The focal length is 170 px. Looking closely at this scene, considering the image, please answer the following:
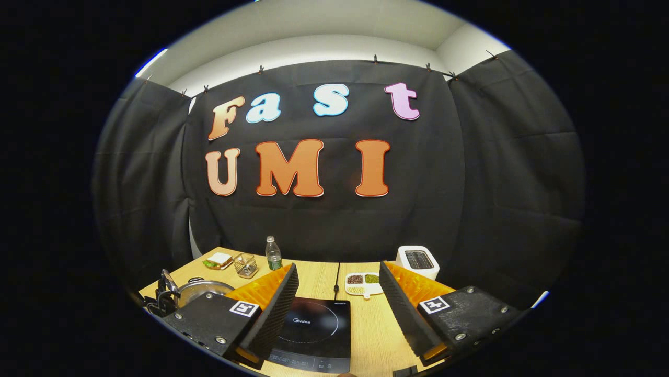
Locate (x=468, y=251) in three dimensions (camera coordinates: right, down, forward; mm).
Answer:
(767, 383, 679)

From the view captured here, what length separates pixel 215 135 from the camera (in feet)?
2.655

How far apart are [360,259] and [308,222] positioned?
0.361 meters

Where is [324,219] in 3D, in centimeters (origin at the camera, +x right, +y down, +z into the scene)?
(-5.1, 15.2, 82.0)

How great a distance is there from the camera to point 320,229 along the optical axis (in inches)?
32.52

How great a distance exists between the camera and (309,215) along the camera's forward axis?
823 mm

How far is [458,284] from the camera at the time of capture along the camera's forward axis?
0.667 meters

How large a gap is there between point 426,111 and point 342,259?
1.047 m

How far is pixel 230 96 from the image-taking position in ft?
2.553

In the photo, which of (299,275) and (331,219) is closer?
(299,275)

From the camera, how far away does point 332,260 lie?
836mm

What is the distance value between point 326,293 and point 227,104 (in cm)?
131.3

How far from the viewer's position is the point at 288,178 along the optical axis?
0.809 m

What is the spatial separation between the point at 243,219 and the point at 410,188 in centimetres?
92.6

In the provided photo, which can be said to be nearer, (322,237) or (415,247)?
(415,247)

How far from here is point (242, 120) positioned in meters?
0.798

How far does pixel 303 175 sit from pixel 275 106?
49.0 cm

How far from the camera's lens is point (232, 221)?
2.812ft

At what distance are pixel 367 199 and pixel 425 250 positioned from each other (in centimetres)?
38.7

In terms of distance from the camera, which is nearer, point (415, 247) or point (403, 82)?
point (415, 247)

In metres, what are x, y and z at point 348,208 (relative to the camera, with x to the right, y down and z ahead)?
(0.067, 0.089, 0.809)
